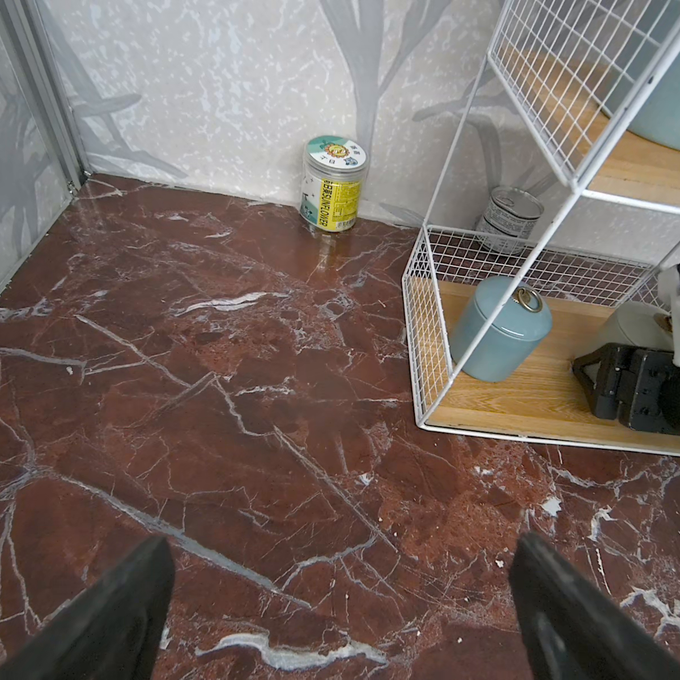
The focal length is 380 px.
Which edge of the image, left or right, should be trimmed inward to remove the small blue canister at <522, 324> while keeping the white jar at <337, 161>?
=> right
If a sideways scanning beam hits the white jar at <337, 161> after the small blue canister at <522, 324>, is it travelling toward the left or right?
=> left
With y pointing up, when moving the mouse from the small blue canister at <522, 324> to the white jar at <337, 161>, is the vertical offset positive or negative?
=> positive
